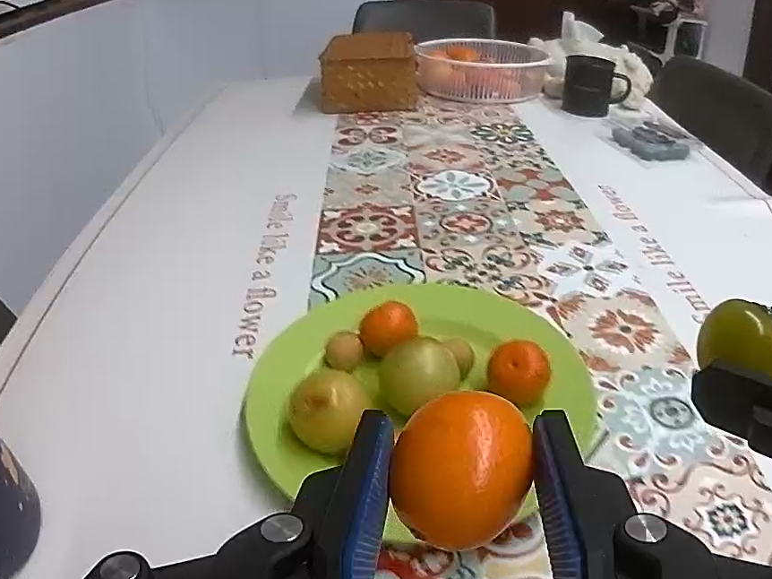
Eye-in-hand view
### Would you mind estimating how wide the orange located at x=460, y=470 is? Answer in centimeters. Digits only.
2.9

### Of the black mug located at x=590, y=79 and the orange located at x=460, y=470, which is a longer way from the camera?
black mug

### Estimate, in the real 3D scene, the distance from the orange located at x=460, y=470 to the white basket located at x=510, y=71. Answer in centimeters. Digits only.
90.5

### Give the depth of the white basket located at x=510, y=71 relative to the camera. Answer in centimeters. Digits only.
90.7

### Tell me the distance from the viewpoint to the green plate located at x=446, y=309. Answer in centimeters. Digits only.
41.5

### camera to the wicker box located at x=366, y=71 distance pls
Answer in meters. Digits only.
0.832

